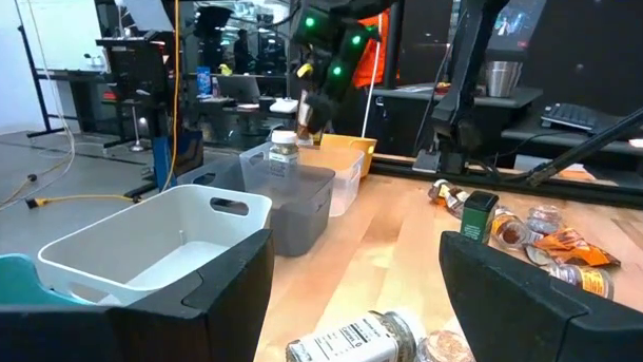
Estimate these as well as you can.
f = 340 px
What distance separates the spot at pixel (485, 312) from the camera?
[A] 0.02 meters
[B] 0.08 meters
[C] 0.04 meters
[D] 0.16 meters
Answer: B
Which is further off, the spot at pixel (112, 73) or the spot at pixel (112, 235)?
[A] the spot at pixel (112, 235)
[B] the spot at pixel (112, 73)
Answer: B
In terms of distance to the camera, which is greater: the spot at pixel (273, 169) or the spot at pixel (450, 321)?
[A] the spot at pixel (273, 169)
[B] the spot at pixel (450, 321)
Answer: A
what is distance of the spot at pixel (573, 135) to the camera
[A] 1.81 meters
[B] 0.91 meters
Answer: B
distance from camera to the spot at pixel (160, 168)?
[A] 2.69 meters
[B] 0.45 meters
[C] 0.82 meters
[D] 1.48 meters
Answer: A
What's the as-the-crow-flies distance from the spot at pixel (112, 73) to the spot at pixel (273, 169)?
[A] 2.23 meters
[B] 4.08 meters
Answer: A
